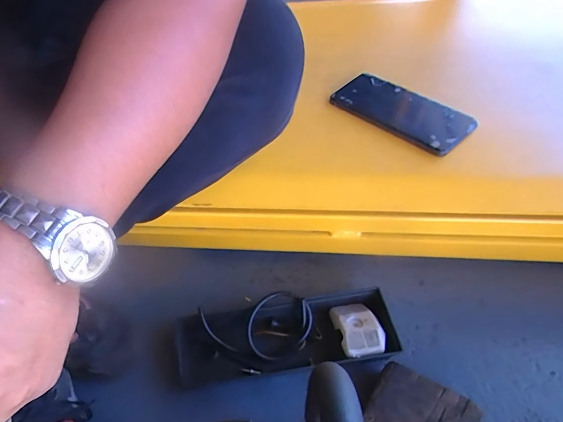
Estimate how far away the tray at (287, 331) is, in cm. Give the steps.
Opposite edges: (176, 350), (389, 315)
True size across the view: about 29.4 cm
Size in the image = sqrt((389 - 176)^2 + (350 - 315)^2) = 216 px
Focal length: about 370 px
Distance from the camera = focal length * true size / size in the image = 370 * 29.4 / 216 = 50.4 cm
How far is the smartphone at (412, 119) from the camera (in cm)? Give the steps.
Opposite edges: (342, 86), (463, 140)
True size across the view: about 16.6 cm
Size in the image = sqrt((463 - 342)^2 + (140 - 86)^2) = 133 px
Distance from the camera = focal length * true size / size in the image = 370 * 16.6 / 133 = 46.2 cm
